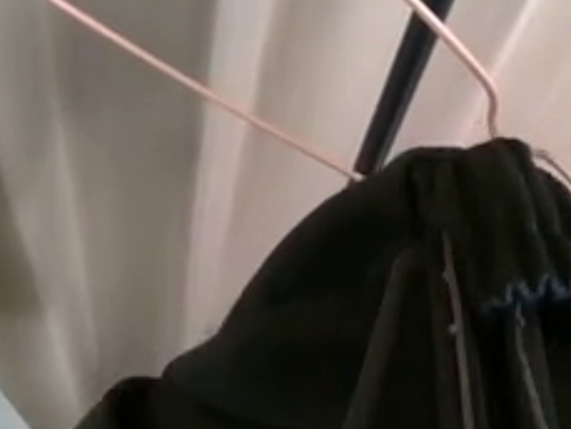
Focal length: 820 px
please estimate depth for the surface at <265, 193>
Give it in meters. 1.056 m
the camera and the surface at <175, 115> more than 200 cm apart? no
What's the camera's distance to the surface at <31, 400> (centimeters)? 109.2 cm
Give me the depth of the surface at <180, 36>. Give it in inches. 27.7 in
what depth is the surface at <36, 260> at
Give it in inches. 31.9 in
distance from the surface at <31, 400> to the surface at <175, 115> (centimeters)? 50.2 cm
